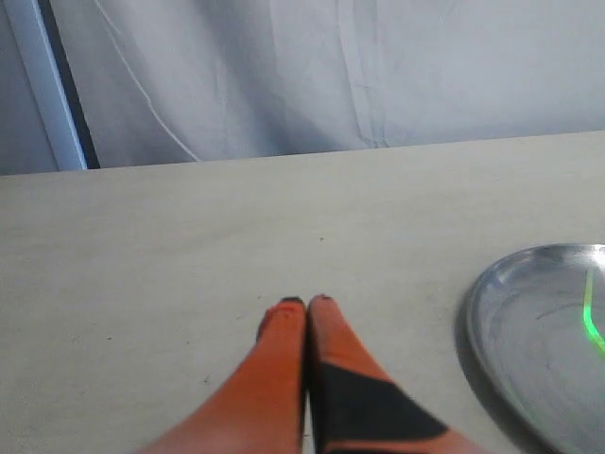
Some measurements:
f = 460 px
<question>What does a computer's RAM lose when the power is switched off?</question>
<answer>The data stored in it</answer>
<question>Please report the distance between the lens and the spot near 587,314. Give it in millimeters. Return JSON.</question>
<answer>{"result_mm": 374}</answer>
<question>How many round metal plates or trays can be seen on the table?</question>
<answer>There is one round metal plate or tray on the table.</answer>
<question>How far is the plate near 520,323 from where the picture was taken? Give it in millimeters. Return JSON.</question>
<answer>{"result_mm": 367}</answer>
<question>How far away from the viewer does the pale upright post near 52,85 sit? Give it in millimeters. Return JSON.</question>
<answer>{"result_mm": 635}</answer>
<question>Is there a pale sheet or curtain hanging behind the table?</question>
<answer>Yes, a pale sheet hangs behind the table.</answer>
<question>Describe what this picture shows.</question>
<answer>A blurry orange-red and black gripper is in front of a pale wooden table, with part of a round grey metal plate on the right and a pale sheet hanging behind.</answer>
